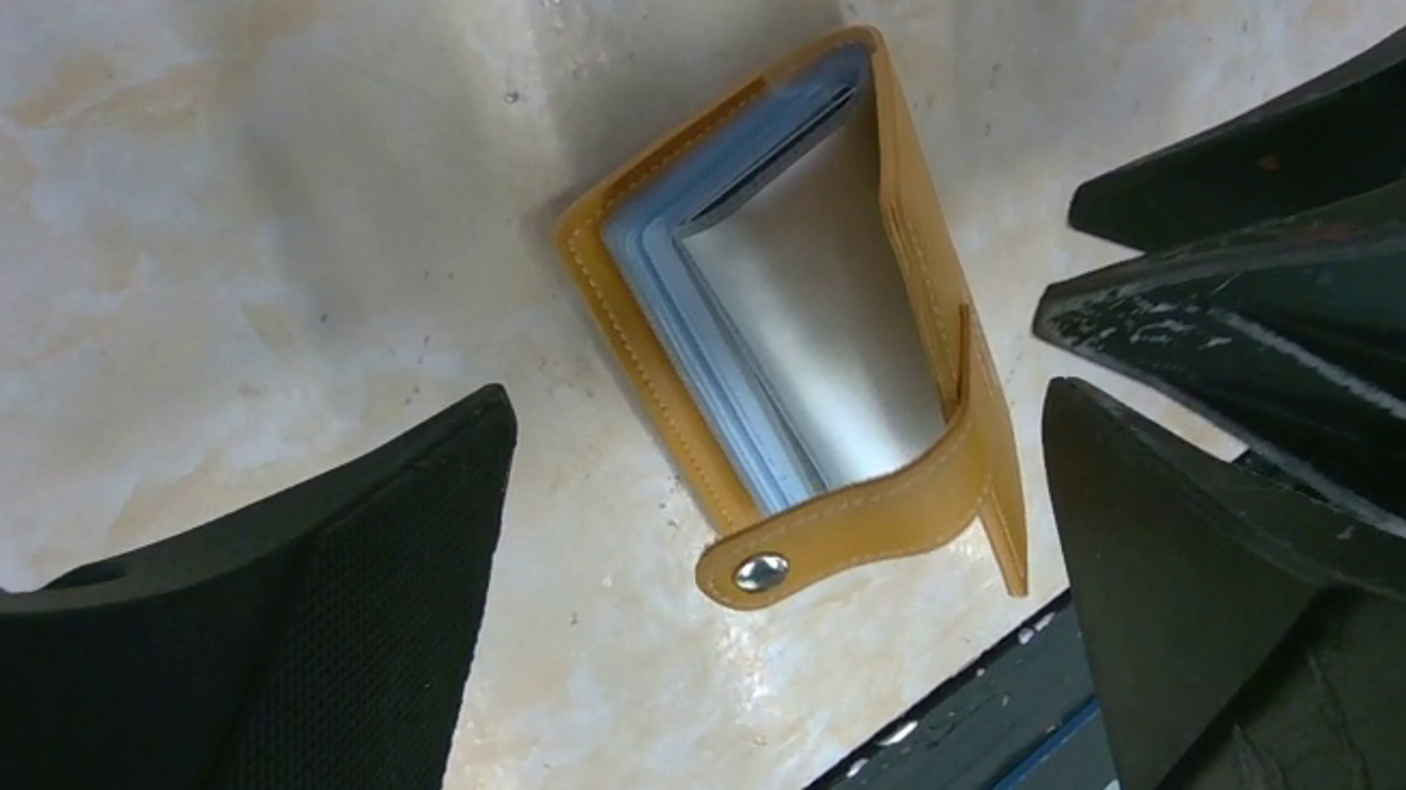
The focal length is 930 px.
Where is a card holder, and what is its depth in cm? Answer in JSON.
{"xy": [758, 255], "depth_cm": 17.9}
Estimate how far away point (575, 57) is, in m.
0.174
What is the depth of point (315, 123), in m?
0.153
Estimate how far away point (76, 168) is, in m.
0.137
